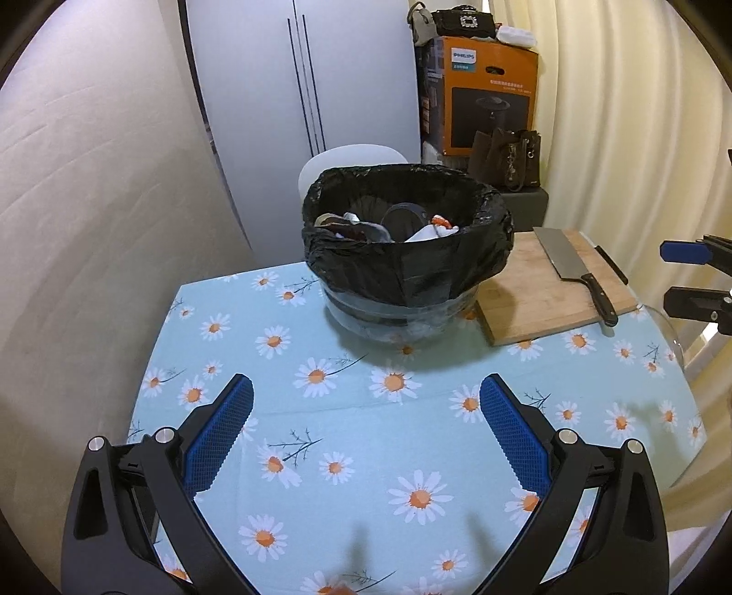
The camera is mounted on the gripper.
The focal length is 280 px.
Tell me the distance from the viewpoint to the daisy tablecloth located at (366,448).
0.296 m

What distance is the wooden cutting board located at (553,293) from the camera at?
0.402 m

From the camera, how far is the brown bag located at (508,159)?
0.834 m

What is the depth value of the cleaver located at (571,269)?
0.426 m

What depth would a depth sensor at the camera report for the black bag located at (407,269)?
0.262 m

